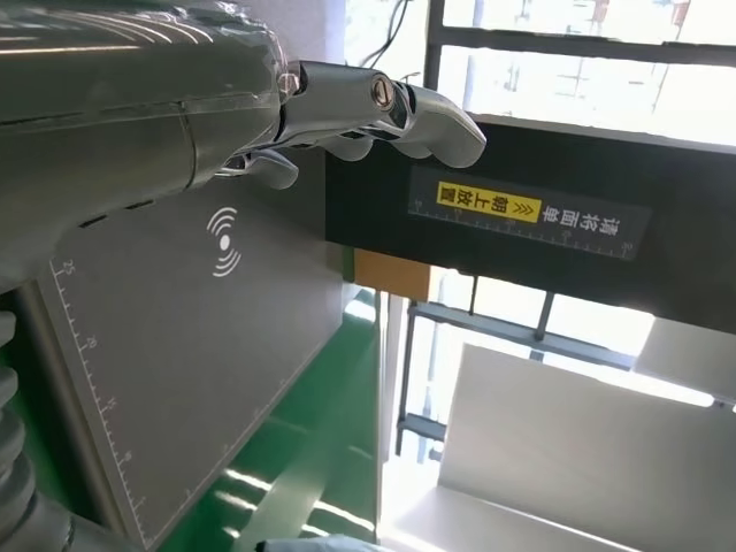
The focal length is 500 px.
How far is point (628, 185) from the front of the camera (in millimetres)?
405

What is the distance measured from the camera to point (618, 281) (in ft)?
1.447

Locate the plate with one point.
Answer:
(200, 334)

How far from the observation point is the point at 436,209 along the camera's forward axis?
0.473 m

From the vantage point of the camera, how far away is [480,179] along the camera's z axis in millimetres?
445

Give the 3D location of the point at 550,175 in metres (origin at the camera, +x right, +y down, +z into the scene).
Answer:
(0.154, -0.085, 0.422)

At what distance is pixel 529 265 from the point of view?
463mm

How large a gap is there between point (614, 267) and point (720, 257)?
77 millimetres

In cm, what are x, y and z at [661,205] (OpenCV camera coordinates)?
(23.6, -5.7, 40.3)

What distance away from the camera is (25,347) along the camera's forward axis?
24.9 cm

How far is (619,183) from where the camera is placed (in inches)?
16.03

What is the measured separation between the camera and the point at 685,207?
0.397m
